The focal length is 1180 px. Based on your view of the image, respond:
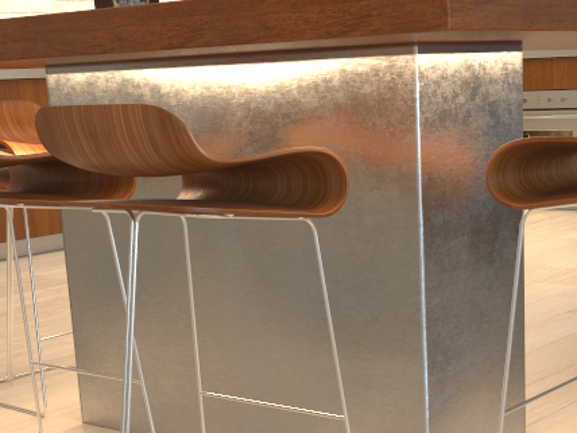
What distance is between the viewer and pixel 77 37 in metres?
2.07

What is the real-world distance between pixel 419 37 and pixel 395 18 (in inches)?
7.2

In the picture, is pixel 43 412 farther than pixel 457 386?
Yes

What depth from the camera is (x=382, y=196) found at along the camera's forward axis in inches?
86.1

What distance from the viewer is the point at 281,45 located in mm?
1934

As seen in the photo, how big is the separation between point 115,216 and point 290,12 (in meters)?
1.05

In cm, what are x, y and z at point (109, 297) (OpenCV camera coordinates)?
(-41, 19, 273)

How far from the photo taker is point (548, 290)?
4258 millimetres

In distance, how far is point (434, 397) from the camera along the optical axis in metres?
2.19

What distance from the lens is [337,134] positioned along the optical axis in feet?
7.35

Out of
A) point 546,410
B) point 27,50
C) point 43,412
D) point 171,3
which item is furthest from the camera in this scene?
point 43,412

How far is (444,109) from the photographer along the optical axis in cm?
218

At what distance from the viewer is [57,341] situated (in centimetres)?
383

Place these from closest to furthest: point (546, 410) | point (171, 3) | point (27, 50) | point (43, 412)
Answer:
1. point (171, 3)
2. point (27, 50)
3. point (546, 410)
4. point (43, 412)

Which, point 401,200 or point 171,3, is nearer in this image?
point 171,3

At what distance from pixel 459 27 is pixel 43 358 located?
7.64 ft

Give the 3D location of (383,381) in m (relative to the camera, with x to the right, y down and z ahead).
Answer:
(0.18, 0.32, 2.24)

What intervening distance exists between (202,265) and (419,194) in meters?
0.59

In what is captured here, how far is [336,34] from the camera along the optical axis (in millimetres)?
1706

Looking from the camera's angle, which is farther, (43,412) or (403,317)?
(43,412)

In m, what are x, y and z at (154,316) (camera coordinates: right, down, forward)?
(-0.30, 0.22, 2.64)

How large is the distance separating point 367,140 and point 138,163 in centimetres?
51

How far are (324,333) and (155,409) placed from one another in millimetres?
560
